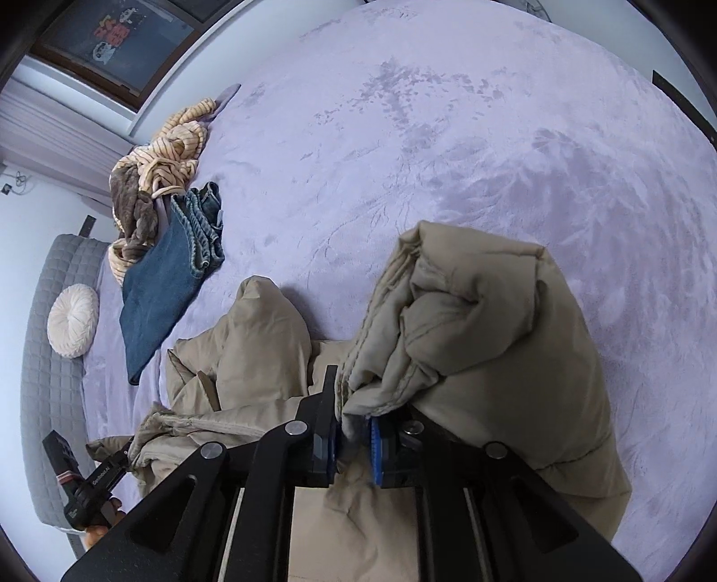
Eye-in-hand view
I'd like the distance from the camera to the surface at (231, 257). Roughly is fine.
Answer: approx. 37 cm
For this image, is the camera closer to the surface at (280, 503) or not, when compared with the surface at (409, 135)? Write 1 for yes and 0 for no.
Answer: 1
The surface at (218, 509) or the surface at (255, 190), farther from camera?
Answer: the surface at (255, 190)
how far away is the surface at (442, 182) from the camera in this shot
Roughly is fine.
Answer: approx. 22 cm
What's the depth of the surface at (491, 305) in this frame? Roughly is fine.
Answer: approx. 7 cm
